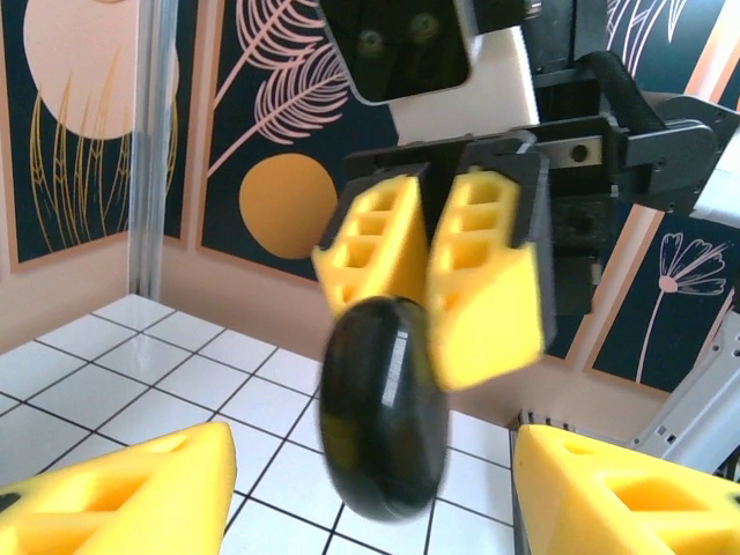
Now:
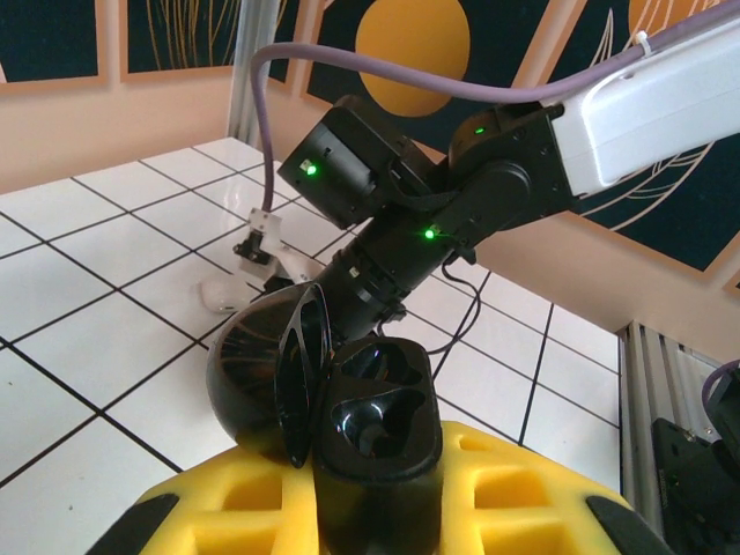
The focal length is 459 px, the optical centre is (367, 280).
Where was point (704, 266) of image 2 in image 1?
[564, 354]
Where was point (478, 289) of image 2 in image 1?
hidden
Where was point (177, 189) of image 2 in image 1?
[76, 364]
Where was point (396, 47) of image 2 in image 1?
[275, 204]
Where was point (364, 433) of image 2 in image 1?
moved
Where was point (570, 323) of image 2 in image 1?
[465, 425]
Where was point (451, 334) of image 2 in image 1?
hidden
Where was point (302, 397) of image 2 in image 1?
on the gripper
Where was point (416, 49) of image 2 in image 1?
[293, 203]
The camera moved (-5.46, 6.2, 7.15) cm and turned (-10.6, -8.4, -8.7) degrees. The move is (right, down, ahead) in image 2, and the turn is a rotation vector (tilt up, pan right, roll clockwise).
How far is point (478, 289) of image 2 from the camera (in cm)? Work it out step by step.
Same point in image 1: hidden, so can't triangulate
Depth ≈ 63.3 cm
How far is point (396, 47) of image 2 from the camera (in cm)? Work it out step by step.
Same point in image 1: (275, 204)
Lens distortion: small
Without the rotation = (275, 204) rotated by (10.6, 8.4, 8.7) degrees = (360, 107)
Parallax in y = 107 − 47 = 60 px
Pixels from centre = 107 − 280 = -173 px
Depth = (focal length × move down − pixels from centre × move ahead) ÷ parallax = (459 × 6.2 − (-173) × 7.15) ÷ 60 = (2845.8 − (-1236.95)) ÷ 60 = 4082.75 ÷ 60 = 68.0 cm
